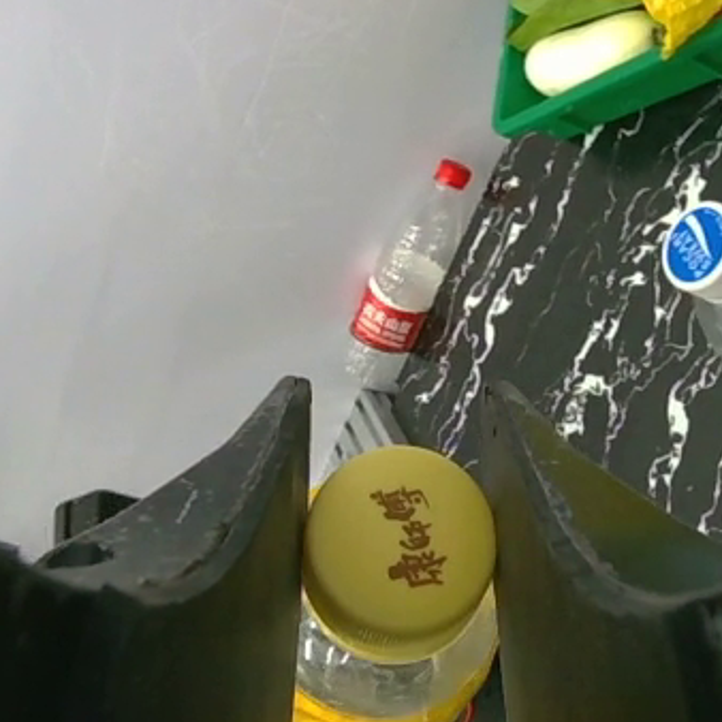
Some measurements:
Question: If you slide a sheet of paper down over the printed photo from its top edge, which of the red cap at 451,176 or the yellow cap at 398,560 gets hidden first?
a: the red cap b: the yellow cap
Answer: a

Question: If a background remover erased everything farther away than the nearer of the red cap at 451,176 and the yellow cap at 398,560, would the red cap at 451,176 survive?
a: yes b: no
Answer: b

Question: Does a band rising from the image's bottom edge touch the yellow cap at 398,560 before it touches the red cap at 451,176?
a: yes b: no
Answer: a

